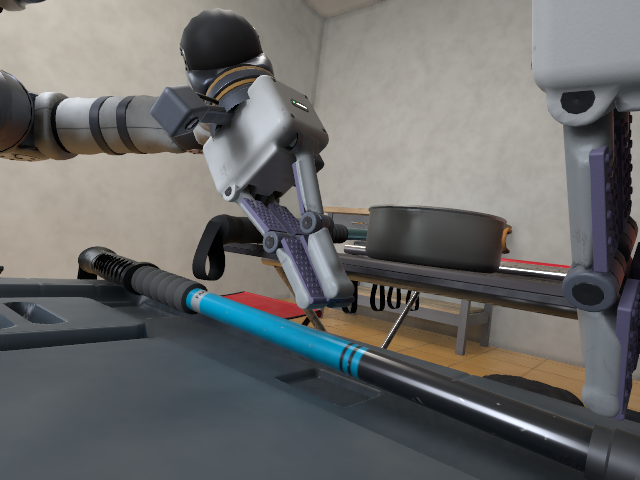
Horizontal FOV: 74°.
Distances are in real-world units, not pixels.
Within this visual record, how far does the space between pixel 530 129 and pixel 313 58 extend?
82.79 inches

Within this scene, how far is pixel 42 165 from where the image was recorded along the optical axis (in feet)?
7.633

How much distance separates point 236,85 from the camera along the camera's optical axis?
309mm

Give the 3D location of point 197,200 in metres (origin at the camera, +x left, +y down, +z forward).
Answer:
(0.905, -0.292, 3.122)

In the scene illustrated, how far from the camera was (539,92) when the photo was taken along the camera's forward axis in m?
2.814

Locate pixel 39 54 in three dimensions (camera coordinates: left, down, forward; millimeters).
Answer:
(1506, -996, 2270)

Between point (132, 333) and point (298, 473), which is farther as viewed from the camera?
point (132, 333)

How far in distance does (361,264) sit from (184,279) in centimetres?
16.0

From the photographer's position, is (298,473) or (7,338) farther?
(7,338)

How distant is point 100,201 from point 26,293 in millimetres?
2459

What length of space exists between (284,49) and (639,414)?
3.478 meters

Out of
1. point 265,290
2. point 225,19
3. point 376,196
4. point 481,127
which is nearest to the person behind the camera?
point 225,19

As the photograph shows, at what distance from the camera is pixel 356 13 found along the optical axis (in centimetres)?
382.4

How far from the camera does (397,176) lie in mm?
3418

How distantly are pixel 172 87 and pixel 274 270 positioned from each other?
11.790 ft

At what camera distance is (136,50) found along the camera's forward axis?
2.674 meters

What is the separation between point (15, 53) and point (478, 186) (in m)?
2.885

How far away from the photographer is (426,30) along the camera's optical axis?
3.373 meters

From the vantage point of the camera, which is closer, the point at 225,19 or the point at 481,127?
the point at 225,19

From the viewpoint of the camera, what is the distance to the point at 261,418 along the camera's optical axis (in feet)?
0.612

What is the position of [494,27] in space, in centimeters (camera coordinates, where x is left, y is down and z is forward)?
(-125.4, -152.7, 303.8)

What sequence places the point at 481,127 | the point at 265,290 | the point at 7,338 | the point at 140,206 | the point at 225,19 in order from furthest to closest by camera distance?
the point at 265,290 → the point at 481,127 → the point at 140,206 → the point at 225,19 → the point at 7,338

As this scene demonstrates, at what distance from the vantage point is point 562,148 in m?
2.700
